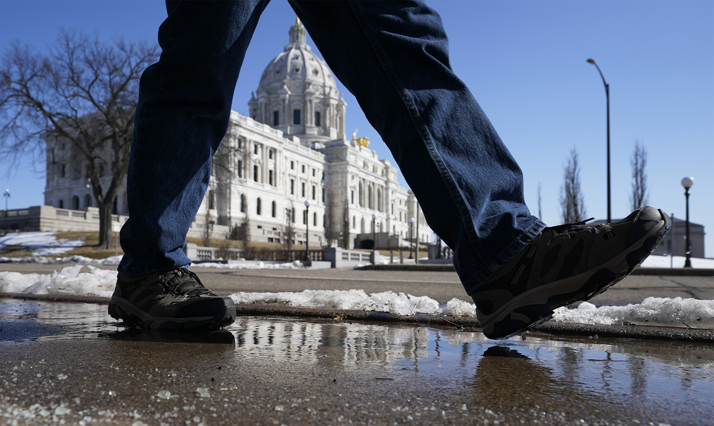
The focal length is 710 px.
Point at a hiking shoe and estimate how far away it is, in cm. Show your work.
Position in the image: (565, 269)
Endpoints: (476, 315), (667, 216)
Apparent size = √((667 - 476)² + (315 - 216)²) = 215 px
Real size ≈ 29.3 cm
Depth = focal length × real size / apparent size = 710 × 29.3 / 215 = 96.8 cm
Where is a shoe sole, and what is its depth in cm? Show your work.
Position in the image: (575, 286)
Endpoints: (483, 331), (667, 229)
Apparent size = √((667 - 483)² + (331 - 229)²) = 210 px
Real size ≈ 28.7 cm
Depth = focal length × real size / apparent size = 710 × 28.7 / 210 = 97.0 cm
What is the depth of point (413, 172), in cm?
99.6
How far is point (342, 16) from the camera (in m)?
1.011
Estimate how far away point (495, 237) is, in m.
0.976
